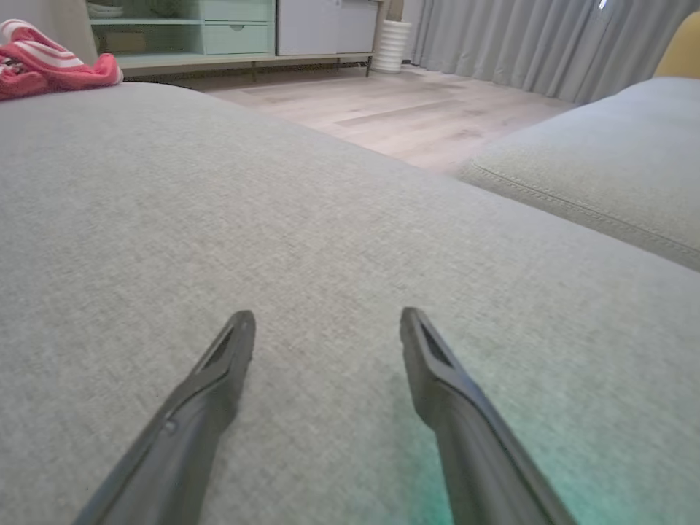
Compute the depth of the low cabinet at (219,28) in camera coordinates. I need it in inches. around 74.3 inches
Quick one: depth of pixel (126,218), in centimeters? around 15.9 centimeters
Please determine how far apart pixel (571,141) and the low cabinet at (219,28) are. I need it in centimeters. around 200.5 centimeters
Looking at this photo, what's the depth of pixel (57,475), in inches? around 2.8 inches
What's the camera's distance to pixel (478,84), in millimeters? around 3173 millimeters
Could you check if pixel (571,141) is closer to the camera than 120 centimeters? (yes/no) yes
